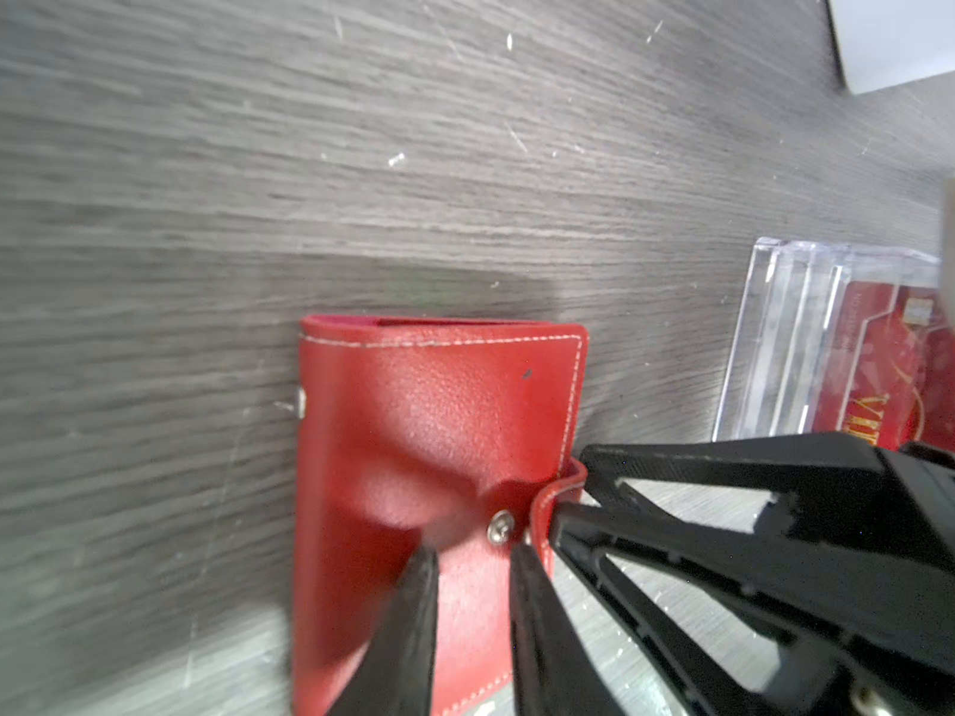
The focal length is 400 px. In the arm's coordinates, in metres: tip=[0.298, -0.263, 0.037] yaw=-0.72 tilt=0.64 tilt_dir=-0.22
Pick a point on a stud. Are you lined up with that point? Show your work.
Stud: at (500, 528)
Spot straight below the gripper: (456, 570)
Gap right in the image: about 0.013 m
Gap up in the image: about 0.007 m
Image right, in the arm's axes = (cos(yaw), sin(yaw)) = (cos(-0.72), sin(-0.72)) = (0.752, -0.659)
Image up, in the arm's axes = (-sin(yaw), cos(yaw)) = (0.659, 0.752)
Move = gap right * image right + gap up * image up = 0.013 * (0.752, -0.659) + 0.007 * (0.659, 0.752) = (0.014, -0.003) m
Target = tip + move = (0.298, -0.263) + (0.014, -0.003) = (0.312, -0.266) m
Distance to move = sqrt(0.014^2 + (-0.003)^2) = 0.014 m
Lined up (within 0.02 m)? 0.014 < 0.02, so yes
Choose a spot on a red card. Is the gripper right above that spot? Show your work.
Red card: at (907, 385)
Spot straight below the gripper: (456, 570)
Gap right in the image: about 0.208 m
Gap up in the image: about 0.022 m
Image right, in the arm's axes = (cos(yaw), sin(yaw)) = (cos(-0.72), sin(-0.72)) = (0.752, -0.659)
Image up, in the arm's axes = (-sin(yaw), cos(yaw)) = (0.659, 0.752)
Move = gap right * image right + gap up * image up = 0.208 * (0.752, -0.659) + 0.022 * (0.659, 0.752) = (0.171, -0.121) m
Target = tip + move = (0.298, -0.263) + (0.171, -0.121) = (0.469, -0.384) m
Distance to move = sqrt(0.171^2 + (-0.121)^2) = 0.209 m
Lined up (within 0.02 m)? 0.209 >= 0.02, so no
